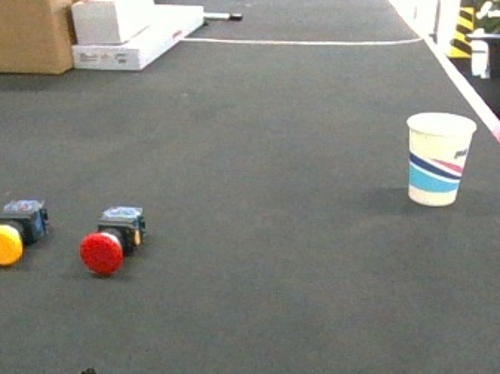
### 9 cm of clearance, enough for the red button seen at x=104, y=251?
Yes

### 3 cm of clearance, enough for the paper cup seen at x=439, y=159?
No

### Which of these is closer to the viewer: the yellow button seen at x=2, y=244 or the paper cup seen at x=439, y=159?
The yellow button

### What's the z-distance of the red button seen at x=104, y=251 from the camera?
~52.7 cm

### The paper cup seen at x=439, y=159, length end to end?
~10.6 cm

